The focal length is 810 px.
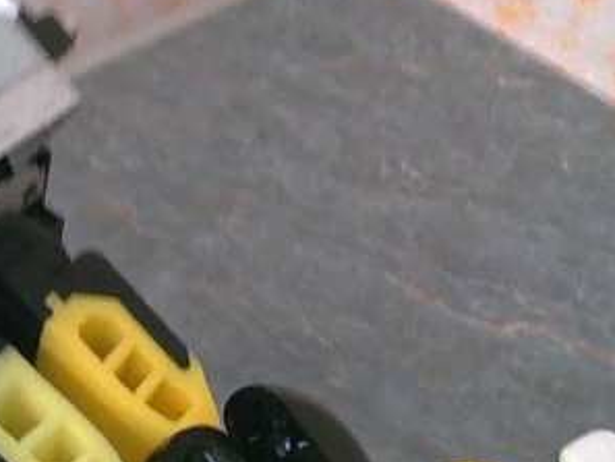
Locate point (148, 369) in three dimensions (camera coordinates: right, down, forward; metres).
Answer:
(-0.039, 0.034, 0.197)

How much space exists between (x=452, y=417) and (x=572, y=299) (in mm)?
146

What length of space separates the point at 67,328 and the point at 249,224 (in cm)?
47.1

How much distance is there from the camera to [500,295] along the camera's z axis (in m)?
0.63

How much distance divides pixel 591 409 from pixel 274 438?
0.45 m

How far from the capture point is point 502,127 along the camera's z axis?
0.75 m

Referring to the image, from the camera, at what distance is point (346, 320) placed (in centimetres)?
60.1

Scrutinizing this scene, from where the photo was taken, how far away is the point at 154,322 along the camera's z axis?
201mm

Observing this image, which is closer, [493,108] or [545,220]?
[545,220]

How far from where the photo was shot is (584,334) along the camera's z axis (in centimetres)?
60.9

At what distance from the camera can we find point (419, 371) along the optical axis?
0.58 meters

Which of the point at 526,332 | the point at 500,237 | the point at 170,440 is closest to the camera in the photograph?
the point at 170,440

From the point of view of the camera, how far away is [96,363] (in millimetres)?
187

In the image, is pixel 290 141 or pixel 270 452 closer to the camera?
pixel 270 452

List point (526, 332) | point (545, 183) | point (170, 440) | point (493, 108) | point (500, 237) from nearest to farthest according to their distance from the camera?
point (170, 440) → point (526, 332) → point (500, 237) → point (545, 183) → point (493, 108)

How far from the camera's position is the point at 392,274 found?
24.89 inches

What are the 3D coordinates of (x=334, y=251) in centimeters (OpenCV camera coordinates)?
(2.0, 1.6, 64.2)

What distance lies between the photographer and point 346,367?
1.887 ft

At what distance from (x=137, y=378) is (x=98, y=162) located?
51.8 centimetres

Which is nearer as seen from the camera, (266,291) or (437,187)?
(266,291)

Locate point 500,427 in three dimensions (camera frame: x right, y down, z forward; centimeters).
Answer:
(12.8, 13.1, 55.4)

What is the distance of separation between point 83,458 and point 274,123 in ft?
1.91

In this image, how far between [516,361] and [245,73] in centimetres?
37.4
